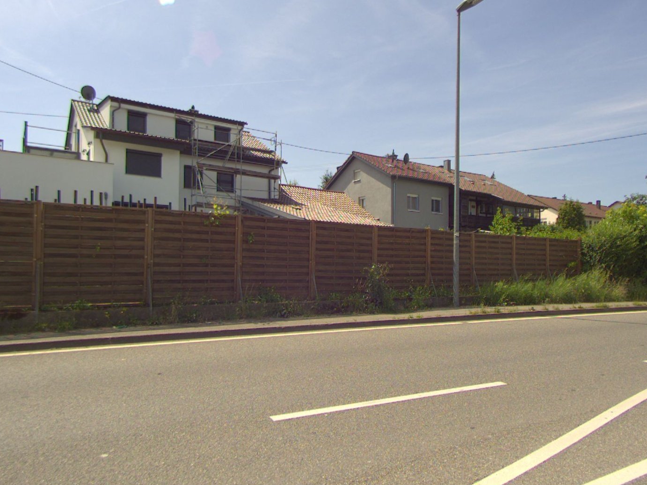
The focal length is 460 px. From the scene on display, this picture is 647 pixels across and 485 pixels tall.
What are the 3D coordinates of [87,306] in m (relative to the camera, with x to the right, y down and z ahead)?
(-4.22, 1.09, 8.02)

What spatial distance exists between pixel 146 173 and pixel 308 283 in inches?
588

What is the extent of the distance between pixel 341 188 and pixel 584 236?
1018 inches

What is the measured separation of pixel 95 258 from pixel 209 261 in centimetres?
219

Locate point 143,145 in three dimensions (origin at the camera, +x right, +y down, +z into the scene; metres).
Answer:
(-8.87, -4.57, 22.36)

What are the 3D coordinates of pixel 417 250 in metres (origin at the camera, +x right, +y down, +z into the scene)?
(2.56, 0.21, 12.75)

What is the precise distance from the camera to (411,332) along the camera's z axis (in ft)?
28.4

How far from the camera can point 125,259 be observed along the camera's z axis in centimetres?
863

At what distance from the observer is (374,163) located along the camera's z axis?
37296mm

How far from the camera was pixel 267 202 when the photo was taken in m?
24.3

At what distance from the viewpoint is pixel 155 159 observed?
22.7 m

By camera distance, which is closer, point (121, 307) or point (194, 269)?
point (121, 307)

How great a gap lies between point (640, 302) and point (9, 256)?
16.4 m

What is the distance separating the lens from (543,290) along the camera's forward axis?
14432 mm

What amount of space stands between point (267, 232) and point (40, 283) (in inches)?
178

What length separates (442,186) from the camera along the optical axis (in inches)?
1578

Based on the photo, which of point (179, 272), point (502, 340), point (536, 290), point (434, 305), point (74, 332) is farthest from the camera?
point (536, 290)

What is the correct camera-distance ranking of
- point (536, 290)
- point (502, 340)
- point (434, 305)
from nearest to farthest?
point (502, 340)
point (434, 305)
point (536, 290)

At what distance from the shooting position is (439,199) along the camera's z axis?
131 ft

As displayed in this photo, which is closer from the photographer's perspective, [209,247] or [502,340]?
[502,340]

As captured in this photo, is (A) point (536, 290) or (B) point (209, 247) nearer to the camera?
(B) point (209, 247)

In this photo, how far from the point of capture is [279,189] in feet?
89.0

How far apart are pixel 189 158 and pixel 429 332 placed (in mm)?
20510
